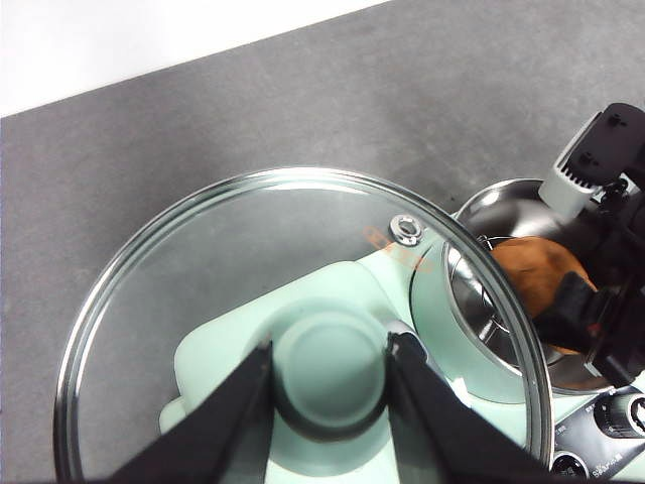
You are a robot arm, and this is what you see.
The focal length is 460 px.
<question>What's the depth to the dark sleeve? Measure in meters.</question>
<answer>not in the image</answer>
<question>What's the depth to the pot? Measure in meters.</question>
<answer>about 0.351 m</answer>
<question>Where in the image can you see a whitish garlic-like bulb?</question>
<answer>not in frame</answer>
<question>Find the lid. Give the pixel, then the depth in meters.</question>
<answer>(202, 273), 0.436 m</answer>
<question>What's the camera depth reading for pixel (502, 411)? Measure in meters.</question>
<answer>about 0.359 m</answer>
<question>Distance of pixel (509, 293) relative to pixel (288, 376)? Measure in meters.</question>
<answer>about 0.098 m</answer>
